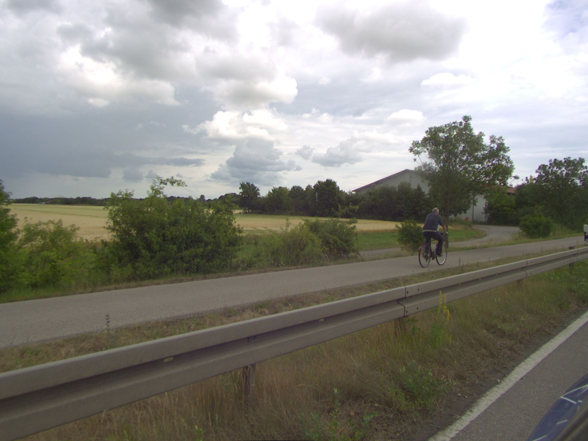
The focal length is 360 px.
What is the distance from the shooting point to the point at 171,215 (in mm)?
9757

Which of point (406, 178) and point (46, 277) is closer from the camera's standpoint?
point (46, 277)

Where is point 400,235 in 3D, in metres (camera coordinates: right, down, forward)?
(5.32, 0.73, 18.53)

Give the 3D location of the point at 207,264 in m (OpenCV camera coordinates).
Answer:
(-2.28, 1.11, 9.51)

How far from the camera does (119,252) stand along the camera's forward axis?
9497 mm

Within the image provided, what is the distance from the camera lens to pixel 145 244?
8.97m

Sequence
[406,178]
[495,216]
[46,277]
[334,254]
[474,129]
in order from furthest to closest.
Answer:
[406,178] → [495,216] → [474,129] → [334,254] → [46,277]

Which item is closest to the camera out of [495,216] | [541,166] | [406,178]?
[541,166]

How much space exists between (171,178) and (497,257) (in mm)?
12645

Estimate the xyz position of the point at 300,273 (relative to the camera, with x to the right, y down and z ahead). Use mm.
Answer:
(145, 1338, 9535)

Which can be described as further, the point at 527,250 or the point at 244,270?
the point at 527,250

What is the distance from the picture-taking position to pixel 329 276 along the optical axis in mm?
9180

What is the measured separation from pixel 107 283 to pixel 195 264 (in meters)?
2.28

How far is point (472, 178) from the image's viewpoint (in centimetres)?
1806

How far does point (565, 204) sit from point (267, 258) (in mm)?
43781

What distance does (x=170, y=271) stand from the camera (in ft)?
29.8

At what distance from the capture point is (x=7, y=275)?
7459mm

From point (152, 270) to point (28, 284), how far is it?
2456mm

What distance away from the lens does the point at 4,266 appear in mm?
6900

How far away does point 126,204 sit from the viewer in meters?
9.11

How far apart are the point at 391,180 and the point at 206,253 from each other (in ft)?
239

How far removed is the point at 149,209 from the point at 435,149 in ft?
49.3
